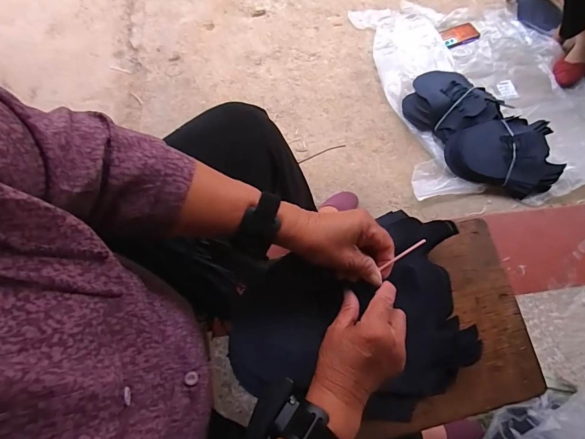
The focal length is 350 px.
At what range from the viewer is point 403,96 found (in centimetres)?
108.5

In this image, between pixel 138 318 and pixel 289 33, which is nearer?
pixel 138 318

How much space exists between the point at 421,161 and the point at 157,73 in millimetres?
855

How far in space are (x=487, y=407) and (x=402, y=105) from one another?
2.854 ft

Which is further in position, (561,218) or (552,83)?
(552,83)

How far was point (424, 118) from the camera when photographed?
1.019 meters

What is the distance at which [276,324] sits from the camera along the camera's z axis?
0.423m

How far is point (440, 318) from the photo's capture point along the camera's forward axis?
406 mm

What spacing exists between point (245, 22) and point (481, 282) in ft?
3.799

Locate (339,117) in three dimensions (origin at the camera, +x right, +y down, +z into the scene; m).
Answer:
(0.146, -0.308, 1.069)

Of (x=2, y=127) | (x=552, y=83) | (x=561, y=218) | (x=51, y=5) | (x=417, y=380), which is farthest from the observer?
(x=51, y=5)

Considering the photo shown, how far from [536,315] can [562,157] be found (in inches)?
19.35

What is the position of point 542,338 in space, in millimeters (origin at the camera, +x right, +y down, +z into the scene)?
(606, 288, 813)

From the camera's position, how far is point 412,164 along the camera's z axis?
1002 millimetres

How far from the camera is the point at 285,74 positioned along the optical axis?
3.765 feet

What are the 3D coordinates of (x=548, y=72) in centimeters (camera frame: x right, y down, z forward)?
(85.7, -49.2, 112.2)

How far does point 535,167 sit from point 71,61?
1.466m

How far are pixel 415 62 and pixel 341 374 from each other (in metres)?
1.117

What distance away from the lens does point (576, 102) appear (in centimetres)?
108.0

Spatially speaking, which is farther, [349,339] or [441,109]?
[441,109]

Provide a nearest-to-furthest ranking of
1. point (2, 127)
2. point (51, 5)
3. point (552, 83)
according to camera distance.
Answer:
point (2, 127) < point (552, 83) < point (51, 5)

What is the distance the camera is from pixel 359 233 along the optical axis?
35.5 centimetres

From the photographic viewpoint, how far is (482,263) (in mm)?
452
